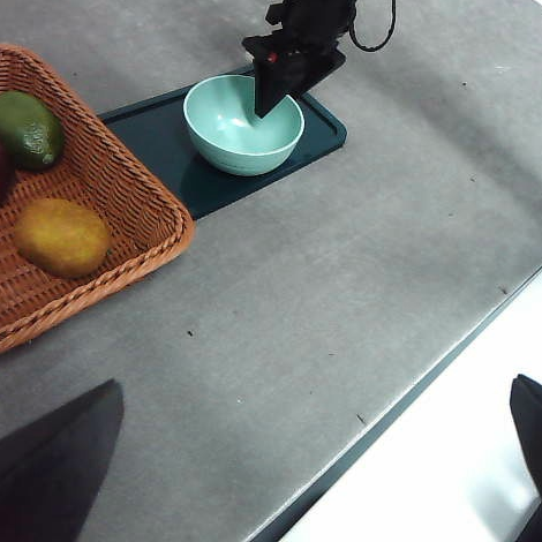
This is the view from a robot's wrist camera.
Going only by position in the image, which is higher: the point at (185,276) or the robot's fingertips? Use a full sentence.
The point at (185,276) is higher in the image.
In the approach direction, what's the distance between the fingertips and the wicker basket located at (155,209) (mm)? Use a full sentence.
Moving straight along its axis, the tool tip reaches the level of the wicker basket located at (155,209) after 323mm.
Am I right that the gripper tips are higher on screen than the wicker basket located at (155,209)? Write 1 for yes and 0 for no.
0.
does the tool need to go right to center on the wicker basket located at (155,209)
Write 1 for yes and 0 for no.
0
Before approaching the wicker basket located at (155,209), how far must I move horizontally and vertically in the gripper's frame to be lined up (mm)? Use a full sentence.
Aligning the claw with the wicker basket located at (155,209) in the end effector's frame takes 138mm left and 38mm down.
